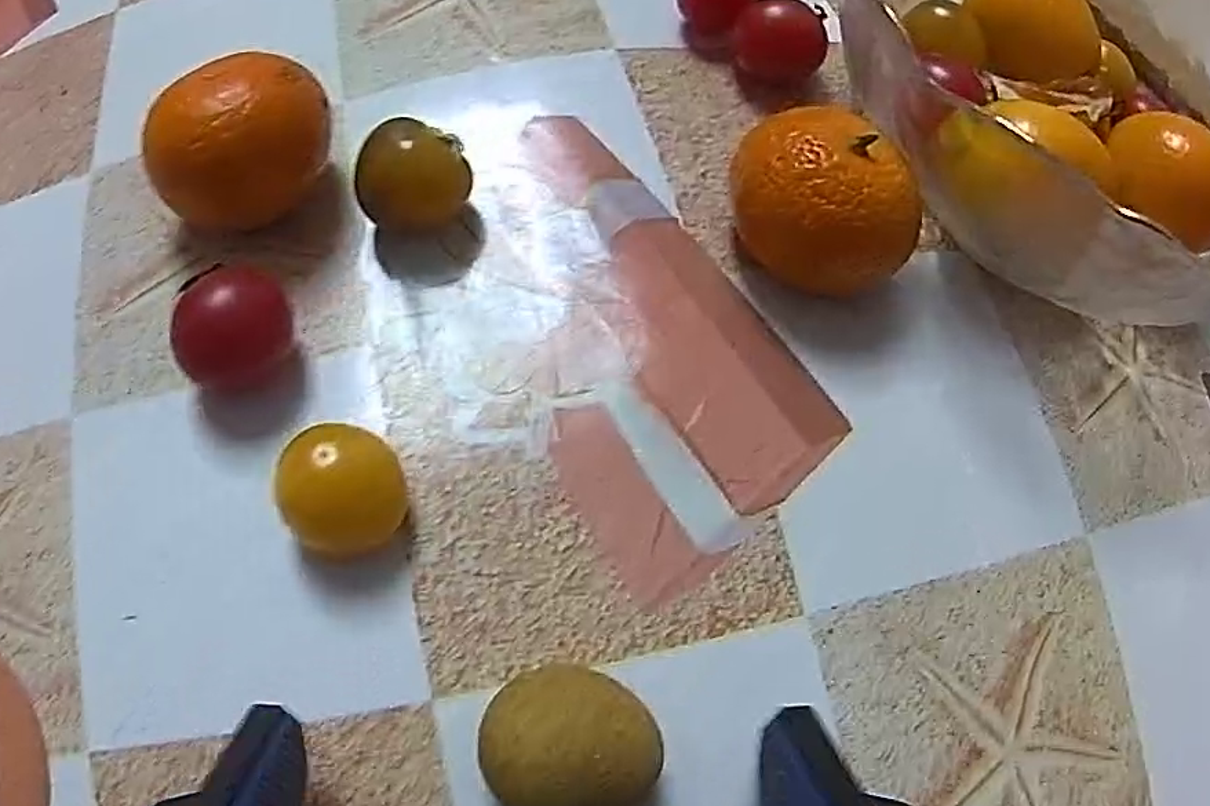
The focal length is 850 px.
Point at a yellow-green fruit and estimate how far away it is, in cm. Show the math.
Location: (564, 740)
Edge pixels: (478, 741), (660, 741)
Size in the image = 660 - 478 = 182 px
Real size ≈ 2.5 cm
Distance = focal length · real size / size in the image = 850 · 2.5 / 182 = 11.7 cm
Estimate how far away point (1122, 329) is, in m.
0.15
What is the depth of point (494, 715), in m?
0.12
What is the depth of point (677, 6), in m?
0.18
